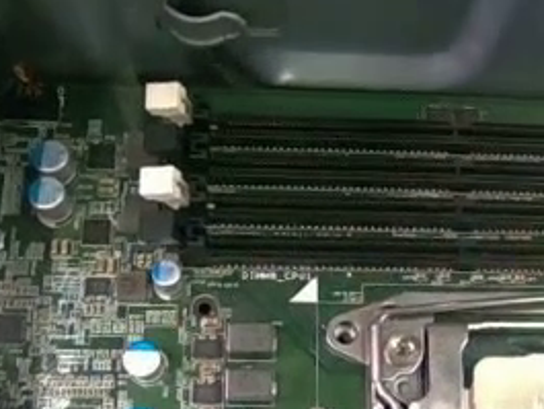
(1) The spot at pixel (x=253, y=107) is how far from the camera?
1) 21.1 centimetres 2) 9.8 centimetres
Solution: 1)
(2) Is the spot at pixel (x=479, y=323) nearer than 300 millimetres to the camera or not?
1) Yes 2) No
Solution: 1)
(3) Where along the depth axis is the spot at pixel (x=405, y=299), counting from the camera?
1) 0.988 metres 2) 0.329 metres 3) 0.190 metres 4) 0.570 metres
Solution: 3)
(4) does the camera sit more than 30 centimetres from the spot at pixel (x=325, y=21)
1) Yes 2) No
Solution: 2)
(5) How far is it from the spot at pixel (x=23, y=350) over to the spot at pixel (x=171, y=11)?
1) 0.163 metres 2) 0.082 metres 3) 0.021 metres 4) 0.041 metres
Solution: 2)
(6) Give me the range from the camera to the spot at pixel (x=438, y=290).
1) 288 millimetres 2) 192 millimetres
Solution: 2)
